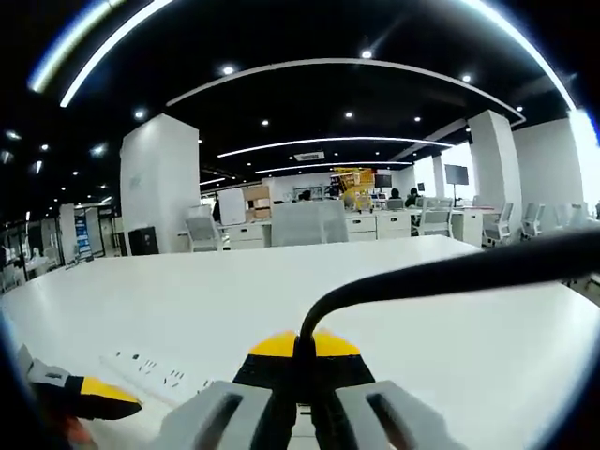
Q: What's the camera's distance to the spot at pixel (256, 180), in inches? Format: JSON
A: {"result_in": 205.2}
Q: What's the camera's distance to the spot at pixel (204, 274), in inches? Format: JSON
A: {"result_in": 17.8}
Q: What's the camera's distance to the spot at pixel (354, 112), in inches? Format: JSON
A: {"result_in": 136.2}
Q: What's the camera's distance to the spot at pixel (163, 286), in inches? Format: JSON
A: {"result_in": 14.7}
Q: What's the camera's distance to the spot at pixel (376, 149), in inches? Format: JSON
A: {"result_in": 196.0}
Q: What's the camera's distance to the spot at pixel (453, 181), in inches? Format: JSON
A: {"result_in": 103.9}
